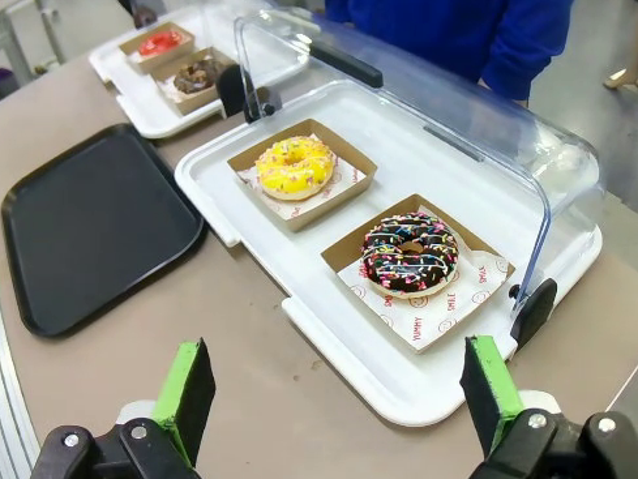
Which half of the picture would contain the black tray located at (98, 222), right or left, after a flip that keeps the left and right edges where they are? left
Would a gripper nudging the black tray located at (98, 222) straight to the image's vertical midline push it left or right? right
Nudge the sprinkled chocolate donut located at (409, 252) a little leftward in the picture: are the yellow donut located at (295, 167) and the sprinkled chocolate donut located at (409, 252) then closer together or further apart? closer together
